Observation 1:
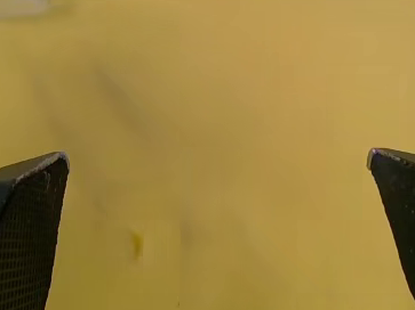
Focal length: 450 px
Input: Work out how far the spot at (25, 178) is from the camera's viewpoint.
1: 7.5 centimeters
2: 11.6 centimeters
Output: 1
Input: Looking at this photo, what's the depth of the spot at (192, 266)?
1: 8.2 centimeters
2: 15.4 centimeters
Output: 2
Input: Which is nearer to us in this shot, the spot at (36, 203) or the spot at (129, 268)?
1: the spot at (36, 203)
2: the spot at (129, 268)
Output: 1
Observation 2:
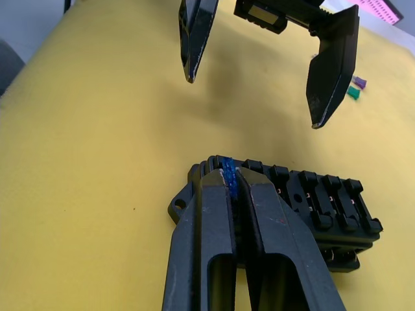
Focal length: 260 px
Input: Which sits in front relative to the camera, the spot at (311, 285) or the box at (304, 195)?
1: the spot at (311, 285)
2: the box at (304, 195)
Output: 1
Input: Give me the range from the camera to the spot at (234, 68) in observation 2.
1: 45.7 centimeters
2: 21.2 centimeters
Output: 2
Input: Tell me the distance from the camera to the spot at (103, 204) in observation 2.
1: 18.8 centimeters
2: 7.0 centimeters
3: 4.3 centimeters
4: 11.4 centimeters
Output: 4
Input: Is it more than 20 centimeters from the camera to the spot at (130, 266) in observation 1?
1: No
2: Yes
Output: 1
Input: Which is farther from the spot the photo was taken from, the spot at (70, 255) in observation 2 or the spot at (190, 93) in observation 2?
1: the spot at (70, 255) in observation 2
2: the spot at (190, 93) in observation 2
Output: 2
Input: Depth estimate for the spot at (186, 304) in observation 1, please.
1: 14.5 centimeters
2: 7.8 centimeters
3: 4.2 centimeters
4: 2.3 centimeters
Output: 1
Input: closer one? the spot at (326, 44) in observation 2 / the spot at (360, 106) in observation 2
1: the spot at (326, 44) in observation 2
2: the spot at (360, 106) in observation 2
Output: 1
